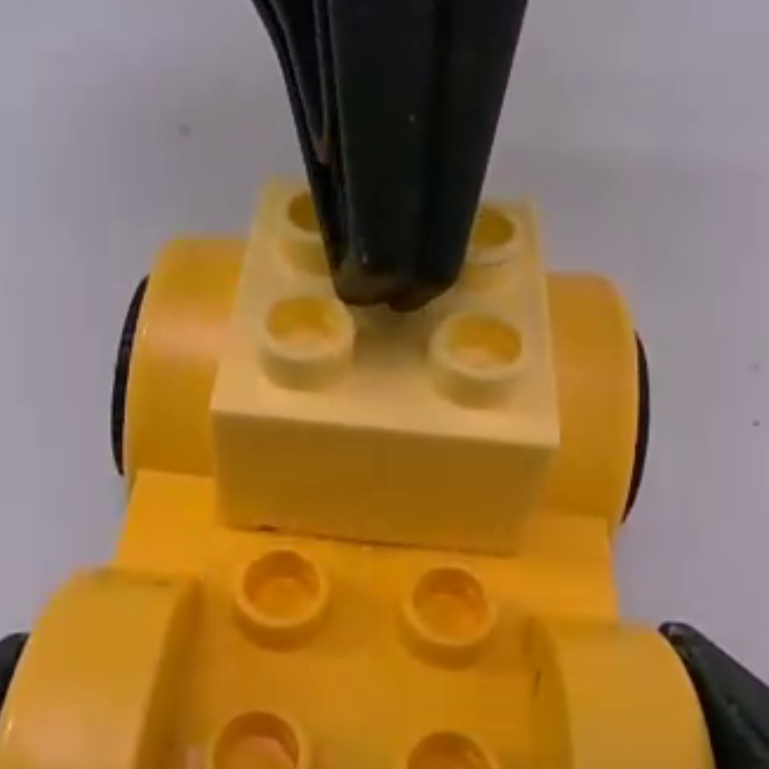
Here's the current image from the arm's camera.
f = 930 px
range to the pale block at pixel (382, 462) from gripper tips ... 1 inch.
